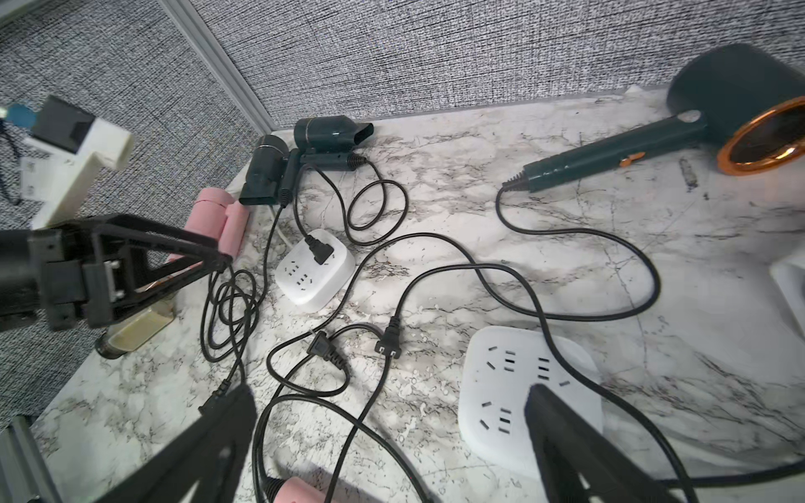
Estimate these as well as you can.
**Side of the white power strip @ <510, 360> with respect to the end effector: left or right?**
Pretty sure it's right.

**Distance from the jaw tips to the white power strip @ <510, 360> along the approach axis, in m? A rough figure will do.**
Around 0.11 m forward.

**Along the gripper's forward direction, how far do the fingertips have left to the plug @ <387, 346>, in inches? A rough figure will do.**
Around 6 in forward.

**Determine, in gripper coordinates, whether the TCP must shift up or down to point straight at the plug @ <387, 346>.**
To aim directly at the plug @ <387, 346>, the end effector must shift, in its own frame, down.

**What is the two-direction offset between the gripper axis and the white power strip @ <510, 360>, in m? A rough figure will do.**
The gripper should go 0.10 m right and 0.10 m down.

